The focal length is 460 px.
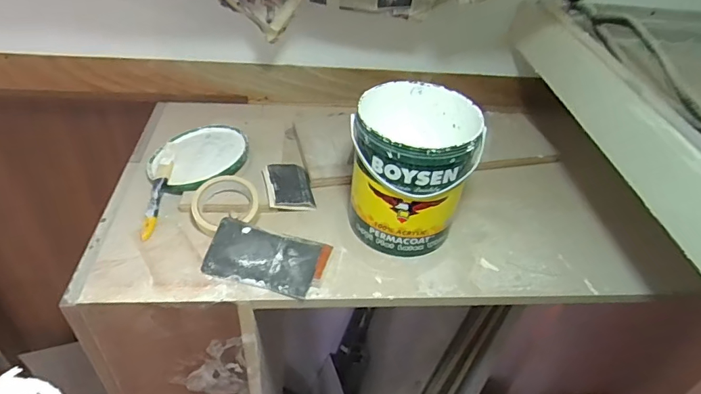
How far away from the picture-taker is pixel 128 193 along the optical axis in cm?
72.4

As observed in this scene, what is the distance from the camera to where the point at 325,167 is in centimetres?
78.7

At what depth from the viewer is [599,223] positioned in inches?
30.50

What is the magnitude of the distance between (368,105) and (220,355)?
444mm

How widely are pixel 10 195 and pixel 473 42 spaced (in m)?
1.20

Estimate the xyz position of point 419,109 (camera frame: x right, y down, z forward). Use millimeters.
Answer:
(103, -132, 687)

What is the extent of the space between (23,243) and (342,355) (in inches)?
42.77

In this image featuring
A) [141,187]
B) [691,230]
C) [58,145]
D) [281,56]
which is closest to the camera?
[691,230]

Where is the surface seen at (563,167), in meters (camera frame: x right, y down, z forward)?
(0.385, -0.053, 0.825)

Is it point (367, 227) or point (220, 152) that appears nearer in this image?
point (367, 227)

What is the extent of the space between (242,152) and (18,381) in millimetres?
482

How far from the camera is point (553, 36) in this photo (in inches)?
27.41

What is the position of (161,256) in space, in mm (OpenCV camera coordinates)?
(-266, 84, 644)

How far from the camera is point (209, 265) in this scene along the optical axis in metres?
0.62

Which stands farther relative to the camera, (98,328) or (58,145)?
(58,145)

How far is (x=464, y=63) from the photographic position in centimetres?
91.0

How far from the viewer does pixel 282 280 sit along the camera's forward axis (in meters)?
0.61

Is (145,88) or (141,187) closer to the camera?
(141,187)

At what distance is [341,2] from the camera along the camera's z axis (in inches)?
27.31

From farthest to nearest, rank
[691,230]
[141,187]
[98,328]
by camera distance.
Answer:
[141,187], [98,328], [691,230]

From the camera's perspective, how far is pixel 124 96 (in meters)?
0.95

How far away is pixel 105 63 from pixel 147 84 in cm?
8.1

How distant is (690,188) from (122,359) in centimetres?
77.9
